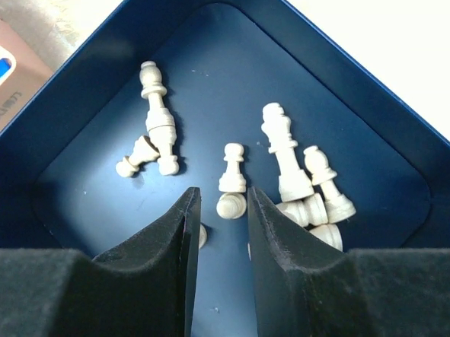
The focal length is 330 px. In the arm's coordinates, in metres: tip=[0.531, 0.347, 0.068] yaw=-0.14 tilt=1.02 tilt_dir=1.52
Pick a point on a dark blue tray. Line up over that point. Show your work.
Dark blue tray: pixel (244, 55)
Spot straight below the gripper: (233, 194)
Offset right in the image: about 0.006 m
Offset up in the image: about 0.084 m
Image right, in the arm's axes = (cos(yaw), sin(yaw)) = (cos(-0.14), sin(-0.14)) = (0.990, -0.140)
Image up, in the arm's axes = (-sin(yaw), cos(yaw)) = (0.140, 0.990)
Move = offset right * image right + offset up * image up = 0.006 * (0.990, -0.140) + 0.084 * (0.140, 0.990) = (0.018, 0.082) m
Goal = tip + move = (0.531, 0.347) + (0.018, 0.082) = (0.549, 0.429) m
Distance to move = sqrt(0.018^2 + 0.082^2) = 0.084 m
Already lined up (within 0.02 m)? 0.084 >= 0.02, so no
